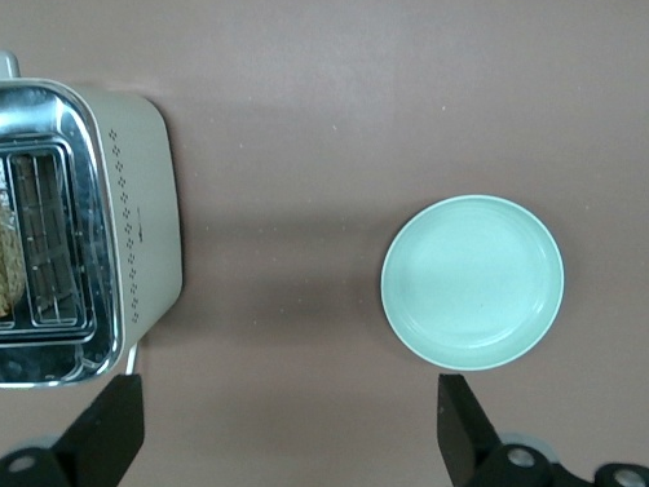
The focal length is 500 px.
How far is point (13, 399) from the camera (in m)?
0.61
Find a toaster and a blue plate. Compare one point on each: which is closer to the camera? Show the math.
Toaster: at (76, 160), depth ≈ 37.9 cm
Blue plate: at (472, 268), depth ≈ 56.1 cm
Comparison: 37.9 < 56.1
Closer: toaster
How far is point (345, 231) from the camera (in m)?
0.57
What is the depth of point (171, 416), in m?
0.60
